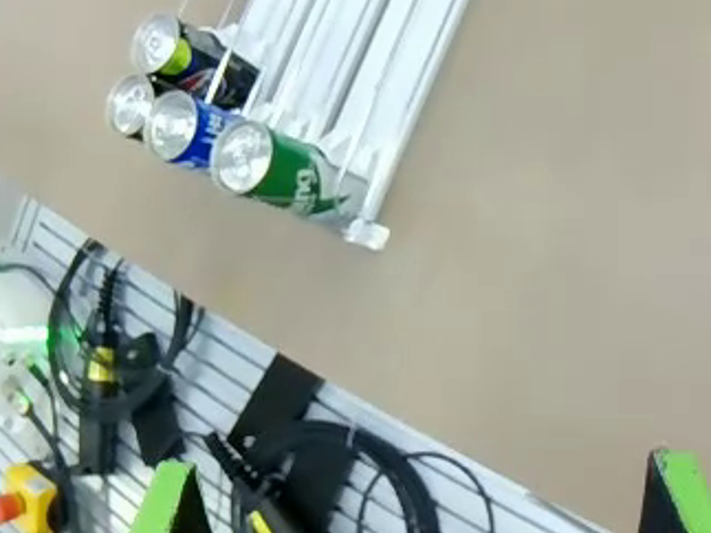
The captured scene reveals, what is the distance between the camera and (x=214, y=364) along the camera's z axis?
89.5 cm

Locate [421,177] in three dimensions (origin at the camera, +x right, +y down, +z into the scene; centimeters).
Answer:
(5.1, -6.9, 61.9)

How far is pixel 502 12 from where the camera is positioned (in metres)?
0.598

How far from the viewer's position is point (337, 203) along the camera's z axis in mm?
600

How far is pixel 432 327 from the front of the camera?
0.602m

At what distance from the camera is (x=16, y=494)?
95.0 centimetres

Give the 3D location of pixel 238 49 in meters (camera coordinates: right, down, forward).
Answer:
(-0.110, -0.198, 0.718)

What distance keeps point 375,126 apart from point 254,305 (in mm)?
186

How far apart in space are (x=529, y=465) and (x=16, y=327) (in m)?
0.697

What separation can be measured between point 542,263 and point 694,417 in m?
0.154

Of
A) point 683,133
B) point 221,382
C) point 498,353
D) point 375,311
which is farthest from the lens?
point 221,382

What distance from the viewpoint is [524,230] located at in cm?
57.3

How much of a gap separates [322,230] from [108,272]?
16.56 inches

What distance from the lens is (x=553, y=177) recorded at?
22.24 inches

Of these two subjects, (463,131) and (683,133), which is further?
(463,131)

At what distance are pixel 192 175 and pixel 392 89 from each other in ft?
0.733

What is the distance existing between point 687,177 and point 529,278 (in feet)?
0.441

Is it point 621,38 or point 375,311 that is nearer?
point 621,38

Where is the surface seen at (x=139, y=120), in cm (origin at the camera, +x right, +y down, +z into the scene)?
(-17.1, -11.3, 61.0)

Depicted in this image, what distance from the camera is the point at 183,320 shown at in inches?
35.11

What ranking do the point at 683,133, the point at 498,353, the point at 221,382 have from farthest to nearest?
1. the point at 221,382
2. the point at 498,353
3. the point at 683,133

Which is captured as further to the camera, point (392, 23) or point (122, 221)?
point (122, 221)

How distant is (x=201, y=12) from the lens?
2.508 ft
